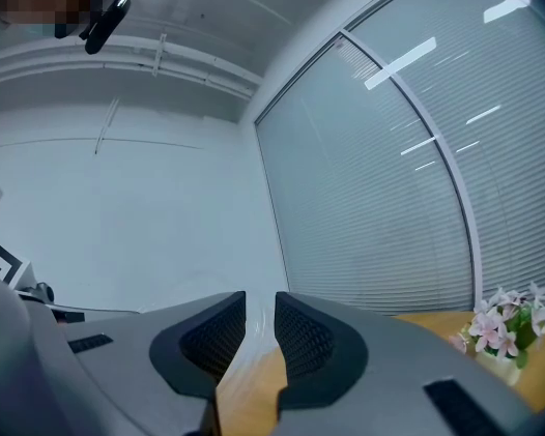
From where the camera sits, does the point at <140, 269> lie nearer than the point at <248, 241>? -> yes
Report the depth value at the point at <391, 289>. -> 57.2cm
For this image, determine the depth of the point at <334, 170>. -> 78.5cm
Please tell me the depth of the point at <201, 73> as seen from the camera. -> 96.1cm
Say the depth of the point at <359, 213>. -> 69.7cm
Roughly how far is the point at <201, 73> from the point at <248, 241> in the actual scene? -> 151.2cm
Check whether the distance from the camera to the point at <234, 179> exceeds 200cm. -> no
